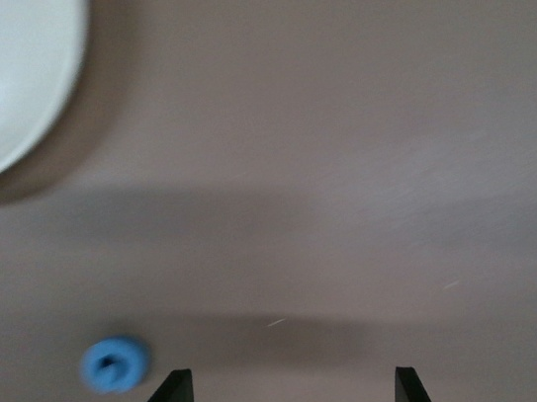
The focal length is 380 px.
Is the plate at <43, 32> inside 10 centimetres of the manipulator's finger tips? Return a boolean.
false
